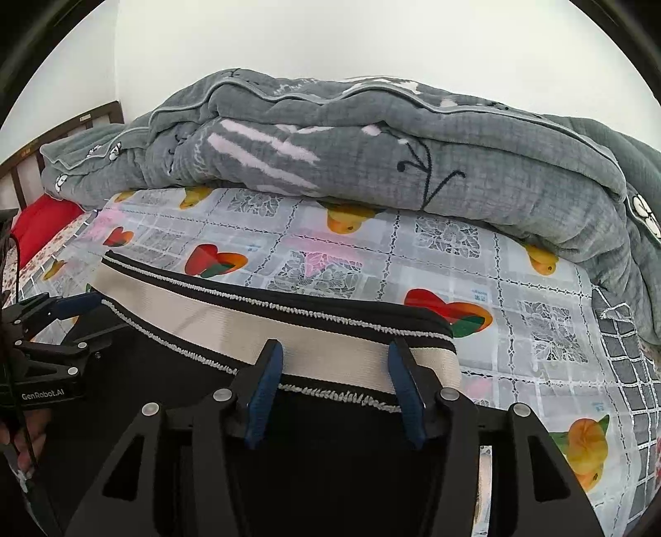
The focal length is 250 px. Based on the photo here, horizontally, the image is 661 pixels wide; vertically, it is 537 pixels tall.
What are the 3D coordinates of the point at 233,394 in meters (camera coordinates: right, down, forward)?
(-0.034, 0.037, 0.075)

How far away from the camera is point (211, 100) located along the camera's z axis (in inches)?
11.95

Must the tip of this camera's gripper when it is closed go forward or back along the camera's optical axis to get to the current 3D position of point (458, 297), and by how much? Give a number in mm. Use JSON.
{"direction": "forward", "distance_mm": 90}

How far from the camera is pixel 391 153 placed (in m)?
0.23

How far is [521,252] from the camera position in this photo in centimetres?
23.9

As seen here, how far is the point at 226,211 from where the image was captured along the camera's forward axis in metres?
0.31

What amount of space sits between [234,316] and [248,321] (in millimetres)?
10

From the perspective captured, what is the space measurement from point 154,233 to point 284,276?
246 millimetres

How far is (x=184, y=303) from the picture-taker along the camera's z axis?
146 millimetres

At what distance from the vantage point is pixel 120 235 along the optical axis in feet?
1.05

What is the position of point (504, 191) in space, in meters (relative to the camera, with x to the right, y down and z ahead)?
(0.171, -0.091, 0.205)

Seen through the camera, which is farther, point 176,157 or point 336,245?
point 176,157

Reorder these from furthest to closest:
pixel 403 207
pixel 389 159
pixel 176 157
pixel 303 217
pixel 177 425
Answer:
1. pixel 176 157
2. pixel 303 217
3. pixel 403 207
4. pixel 389 159
5. pixel 177 425

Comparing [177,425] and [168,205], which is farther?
[168,205]

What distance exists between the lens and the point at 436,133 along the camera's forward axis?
0.690ft

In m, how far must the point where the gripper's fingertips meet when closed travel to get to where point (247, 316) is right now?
0.05

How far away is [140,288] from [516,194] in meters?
0.35

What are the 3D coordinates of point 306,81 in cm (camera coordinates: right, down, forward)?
(-4.9, -34.7, 33.8)

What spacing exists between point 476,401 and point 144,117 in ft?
2.50

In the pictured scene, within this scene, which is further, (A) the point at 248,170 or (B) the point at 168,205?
(B) the point at 168,205

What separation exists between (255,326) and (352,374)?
5.8 centimetres

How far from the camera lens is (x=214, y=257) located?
0.26 m

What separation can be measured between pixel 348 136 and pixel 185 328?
236 millimetres

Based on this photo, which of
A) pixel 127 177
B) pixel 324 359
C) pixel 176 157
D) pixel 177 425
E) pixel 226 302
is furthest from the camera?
pixel 127 177

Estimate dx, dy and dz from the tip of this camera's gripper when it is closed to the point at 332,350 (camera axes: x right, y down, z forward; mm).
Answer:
(-2, -2, -5)

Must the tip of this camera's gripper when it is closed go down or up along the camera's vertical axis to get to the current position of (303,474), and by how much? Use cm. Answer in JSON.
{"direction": "down", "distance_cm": 4.8}

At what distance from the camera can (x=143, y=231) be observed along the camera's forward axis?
318 millimetres
